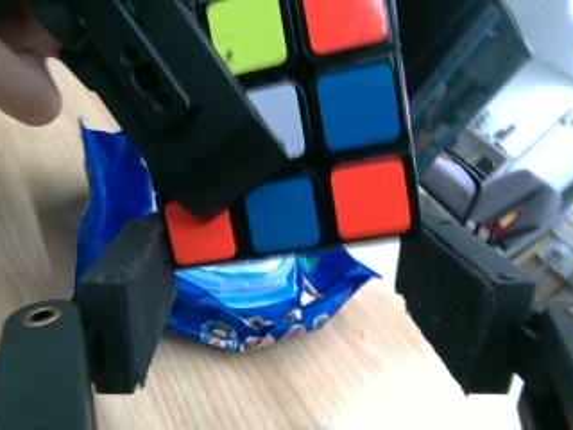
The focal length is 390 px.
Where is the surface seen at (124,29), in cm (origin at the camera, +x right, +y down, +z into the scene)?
(-2.9, -3.3, 6.7)

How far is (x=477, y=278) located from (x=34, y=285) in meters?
0.18

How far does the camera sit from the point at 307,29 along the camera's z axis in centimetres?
8.5

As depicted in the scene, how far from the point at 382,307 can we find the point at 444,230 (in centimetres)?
27.0

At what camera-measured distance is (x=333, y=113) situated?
0.09 m

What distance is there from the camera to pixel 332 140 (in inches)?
3.42

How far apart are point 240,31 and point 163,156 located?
3.5 cm

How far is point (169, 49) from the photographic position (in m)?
0.07

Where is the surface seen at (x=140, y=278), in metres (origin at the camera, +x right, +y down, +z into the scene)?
(-0.028, 0.012, 0.072)

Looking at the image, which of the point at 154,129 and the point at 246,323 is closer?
the point at 154,129

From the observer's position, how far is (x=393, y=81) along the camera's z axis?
3.28 inches

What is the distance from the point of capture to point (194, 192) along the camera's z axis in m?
0.08

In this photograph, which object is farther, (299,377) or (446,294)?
(299,377)

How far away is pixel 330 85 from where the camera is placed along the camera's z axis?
0.275 feet

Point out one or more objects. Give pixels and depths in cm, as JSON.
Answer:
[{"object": "cube", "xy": [324, 115], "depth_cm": 8.5}]

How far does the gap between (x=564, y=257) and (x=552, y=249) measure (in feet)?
0.13

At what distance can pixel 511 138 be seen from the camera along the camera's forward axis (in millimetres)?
3847
